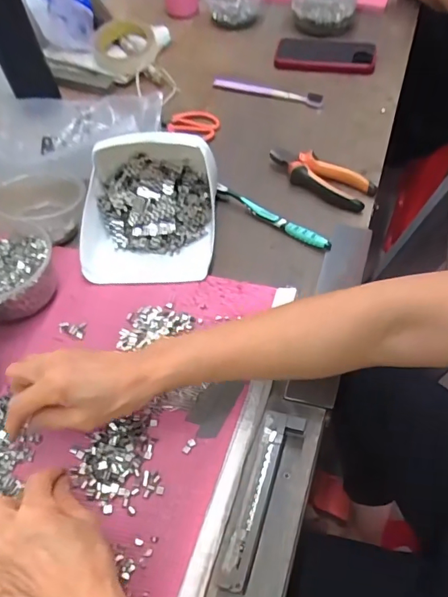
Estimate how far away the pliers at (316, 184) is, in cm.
60.4
